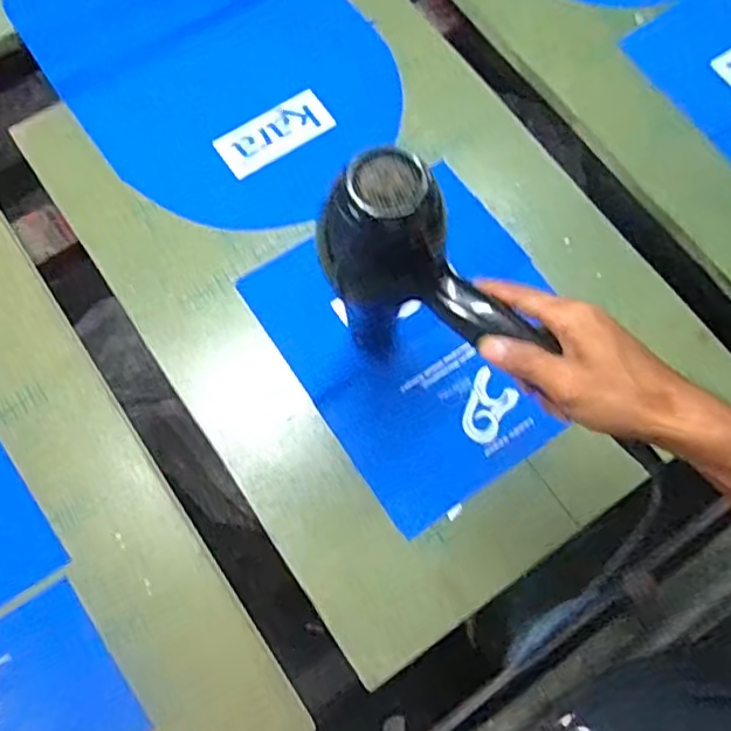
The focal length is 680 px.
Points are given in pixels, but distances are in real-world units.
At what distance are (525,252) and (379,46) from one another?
11.01 inches

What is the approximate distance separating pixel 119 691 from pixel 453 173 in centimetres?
56.0

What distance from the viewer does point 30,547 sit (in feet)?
1.903

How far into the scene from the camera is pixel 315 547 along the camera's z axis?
0.582 meters

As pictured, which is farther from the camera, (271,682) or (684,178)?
(684,178)

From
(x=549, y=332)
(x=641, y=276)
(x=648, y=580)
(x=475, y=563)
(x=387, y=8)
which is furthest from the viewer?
(x=387, y=8)

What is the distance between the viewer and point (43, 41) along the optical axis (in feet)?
2.452

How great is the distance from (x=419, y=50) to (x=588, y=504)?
493mm

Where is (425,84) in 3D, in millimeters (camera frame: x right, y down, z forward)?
(63, -292, 717)

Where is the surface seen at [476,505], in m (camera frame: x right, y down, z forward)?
(0.098, 0.124, 0.604)

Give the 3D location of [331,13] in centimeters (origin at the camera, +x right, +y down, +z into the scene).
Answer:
(-3.7, -39.0, 76.3)

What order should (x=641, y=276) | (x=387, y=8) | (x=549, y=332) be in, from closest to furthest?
1. (x=549, y=332)
2. (x=641, y=276)
3. (x=387, y=8)

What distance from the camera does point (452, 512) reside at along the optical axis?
0.601 m

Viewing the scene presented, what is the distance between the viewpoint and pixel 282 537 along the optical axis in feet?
1.918

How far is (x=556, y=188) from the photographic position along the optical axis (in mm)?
688

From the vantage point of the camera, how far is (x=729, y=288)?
68.4 centimetres

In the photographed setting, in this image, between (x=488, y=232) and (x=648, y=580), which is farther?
(x=488, y=232)

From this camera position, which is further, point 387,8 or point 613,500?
point 387,8

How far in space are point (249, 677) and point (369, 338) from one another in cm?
30.8

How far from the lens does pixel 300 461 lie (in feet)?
1.985

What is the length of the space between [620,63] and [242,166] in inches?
16.34

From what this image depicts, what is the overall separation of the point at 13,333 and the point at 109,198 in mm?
160

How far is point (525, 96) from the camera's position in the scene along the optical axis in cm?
78.1
